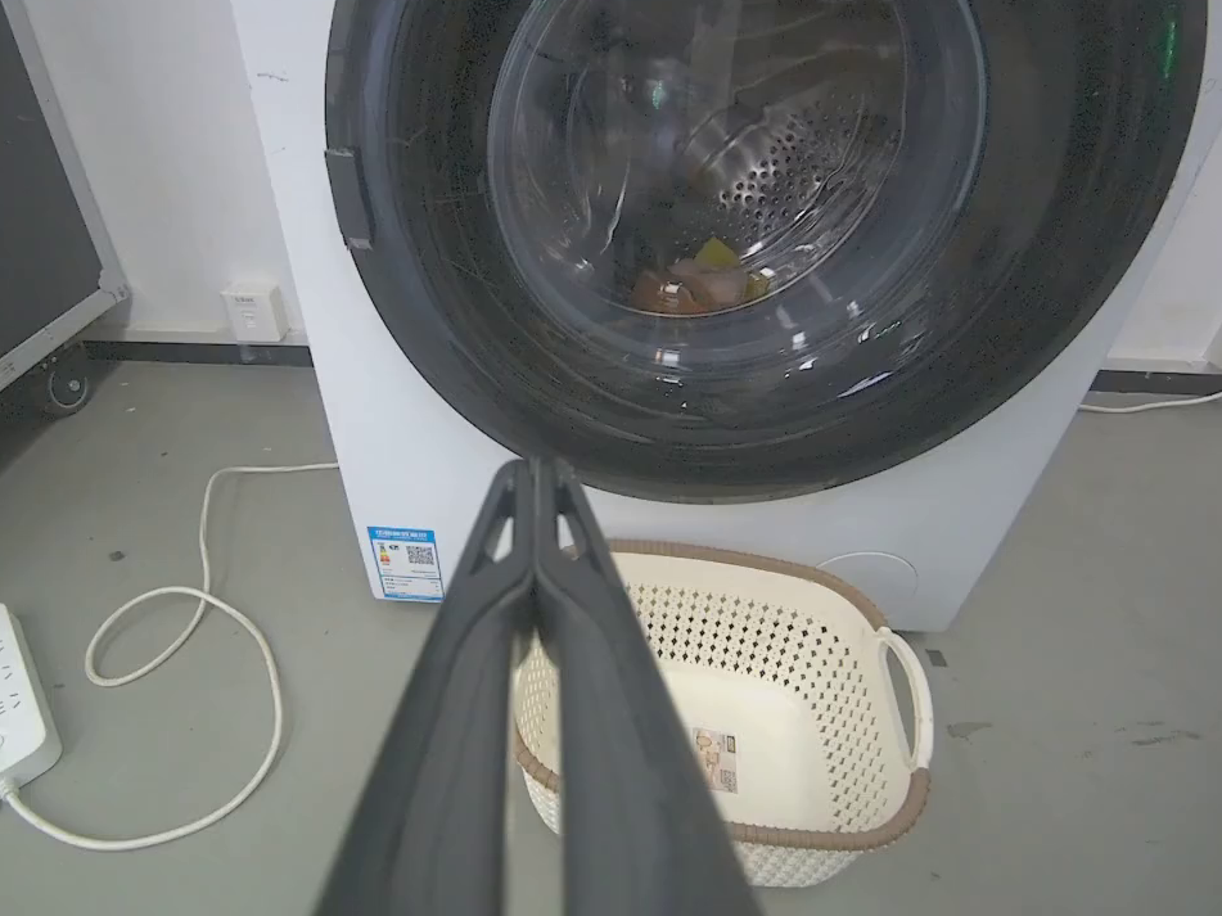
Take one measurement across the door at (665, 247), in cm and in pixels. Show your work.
Real size ≈ 48.8 cm
Edges: (348, 247), (1139, 247)
Size in the image = 1139 - 348 = 791 px
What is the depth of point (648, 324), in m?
0.511
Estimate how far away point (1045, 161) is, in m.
0.355
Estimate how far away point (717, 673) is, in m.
0.638
